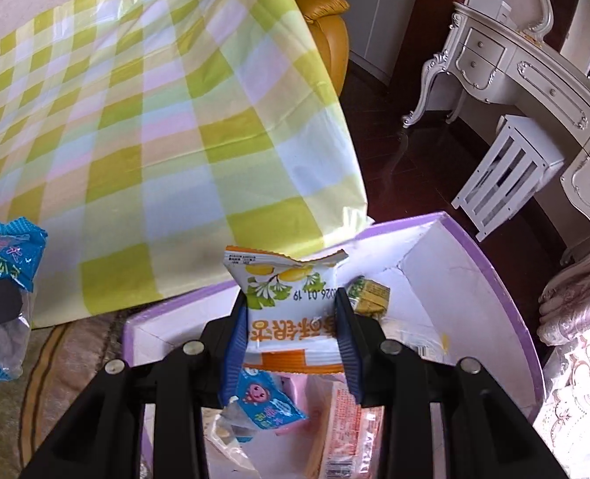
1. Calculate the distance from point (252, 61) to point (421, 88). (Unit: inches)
50 in
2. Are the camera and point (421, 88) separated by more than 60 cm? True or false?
true
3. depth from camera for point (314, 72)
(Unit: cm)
19 cm
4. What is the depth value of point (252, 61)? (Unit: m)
0.23 m
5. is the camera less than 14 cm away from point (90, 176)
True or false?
false
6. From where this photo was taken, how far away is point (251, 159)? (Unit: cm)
21 cm
